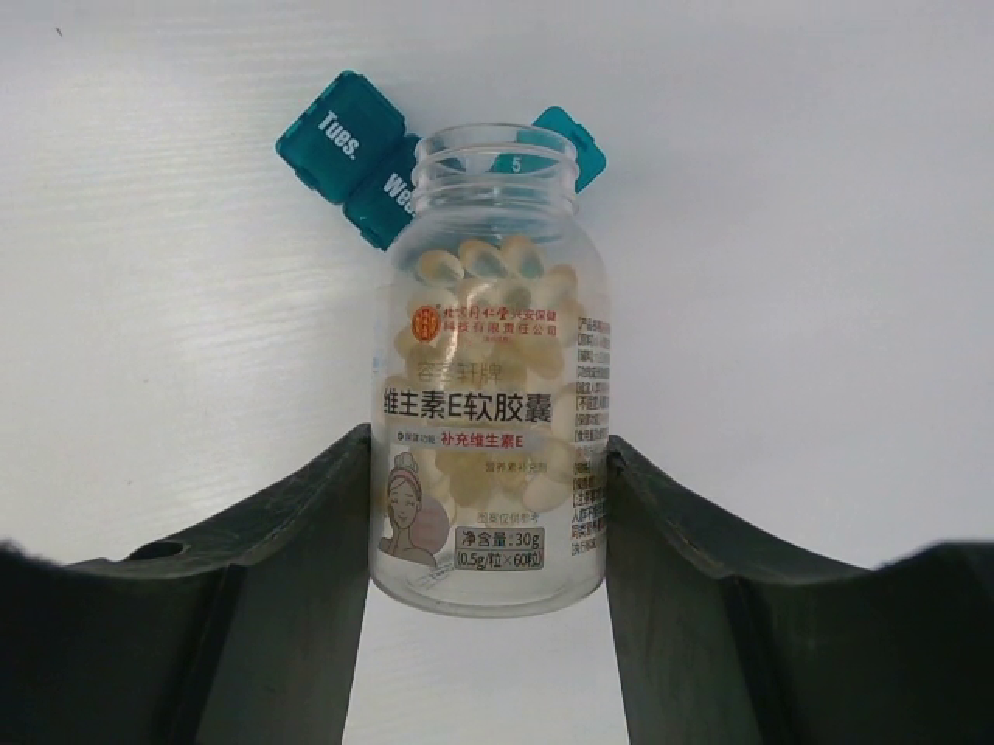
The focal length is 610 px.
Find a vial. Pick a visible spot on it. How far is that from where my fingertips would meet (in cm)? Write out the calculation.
Where the fingertips would meet: pixel (487, 445), depth ≈ 14.9 cm
Vial: pixel (491, 365), depth ≈ 10.7 cm
Forward = object depth - fingertip depth = 10.7 - 14.9 = -4.2 cm
Right of the fingertips ≈ 0.1 cm
Down from the fingertips ≈ -1.9 cm
Distance = sqrt(forward^2 + right^2 + down^2) = sqrt((-4.2)^2 + 0.1^2 + (-1.9)^2) = 4.6 cm
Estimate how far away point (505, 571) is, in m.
0.107
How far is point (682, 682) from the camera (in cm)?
7.5
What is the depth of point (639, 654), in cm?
9.9
